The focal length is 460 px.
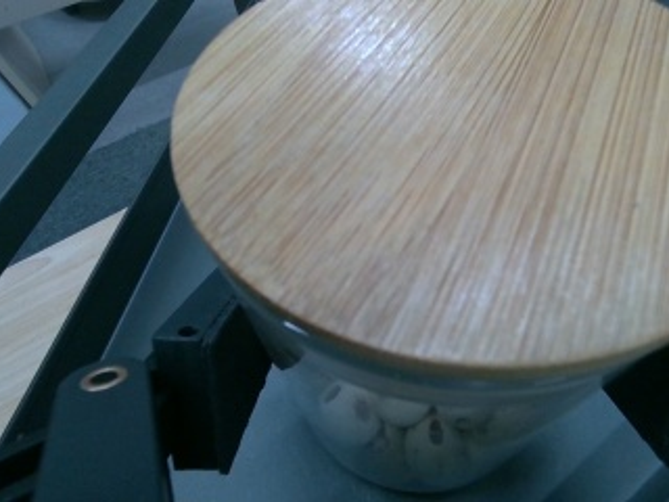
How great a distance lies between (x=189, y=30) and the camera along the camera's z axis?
66.15 inches

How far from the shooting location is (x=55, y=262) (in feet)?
1.051

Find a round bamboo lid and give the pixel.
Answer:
[477,178]

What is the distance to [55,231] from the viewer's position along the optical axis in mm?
1169

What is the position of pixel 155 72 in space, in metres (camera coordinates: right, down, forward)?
(-0.579, -0.584, 1.537)

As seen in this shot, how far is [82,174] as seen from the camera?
1.278 metres

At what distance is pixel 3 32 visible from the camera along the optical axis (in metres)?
1.295

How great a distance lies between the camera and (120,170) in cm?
128.0

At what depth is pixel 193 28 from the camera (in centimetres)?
168.5

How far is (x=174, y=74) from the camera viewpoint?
1525 mm
